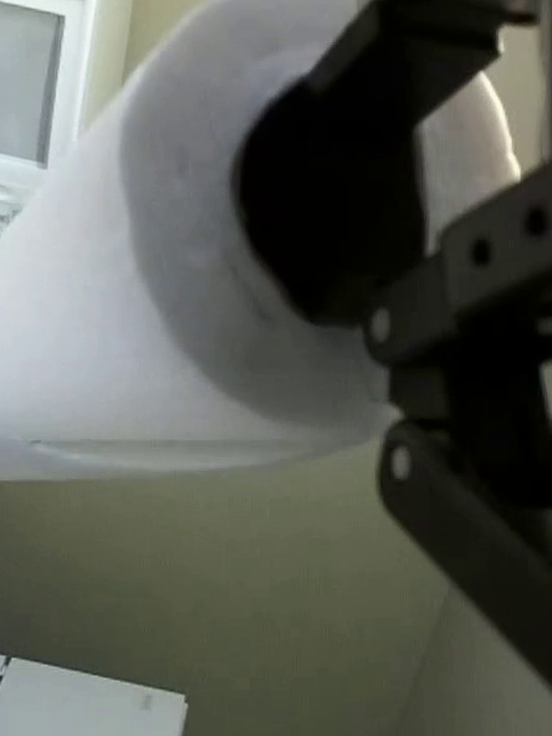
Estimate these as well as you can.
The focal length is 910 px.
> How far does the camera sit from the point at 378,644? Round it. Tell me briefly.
It's about 2.8m away.
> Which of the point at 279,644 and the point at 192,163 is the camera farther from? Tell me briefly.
The point at 279,644 sits farther back.
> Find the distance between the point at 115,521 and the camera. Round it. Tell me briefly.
About 2.7m.
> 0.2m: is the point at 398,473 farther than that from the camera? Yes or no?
No.
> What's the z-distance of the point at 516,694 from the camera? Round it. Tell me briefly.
Estimated at 2.1m.
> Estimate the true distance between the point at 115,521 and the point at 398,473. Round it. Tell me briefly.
Close to 2.6m.
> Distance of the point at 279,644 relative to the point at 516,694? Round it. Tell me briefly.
Somewhere around 0.9m.
